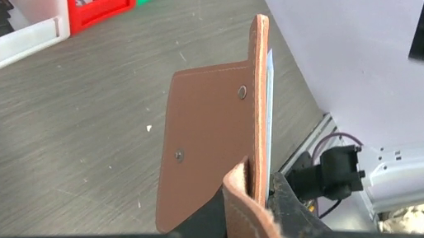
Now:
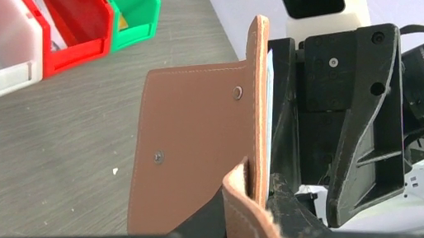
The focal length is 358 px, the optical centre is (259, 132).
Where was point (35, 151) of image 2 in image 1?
[69, 109]
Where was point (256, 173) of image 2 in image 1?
moved
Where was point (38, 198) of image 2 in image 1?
[76, 156]
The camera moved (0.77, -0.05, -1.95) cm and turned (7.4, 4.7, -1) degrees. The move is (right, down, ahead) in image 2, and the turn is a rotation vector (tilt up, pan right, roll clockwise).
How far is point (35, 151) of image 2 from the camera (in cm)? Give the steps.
In image 1: (69, 109)
Lens distortion: small
Without the rotation = (69, 109) rotated by (-7.4, -4.7, 1) degrees = (30, 152)
Disparity in x = 30 − 35 = -5 px, too small to triangulate
Depth by eye ≈ 40.4 cm
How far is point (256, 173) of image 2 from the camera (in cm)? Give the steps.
In image 1: it moved, so can't triangulate
Depth by eye ≈ 11.9 cm
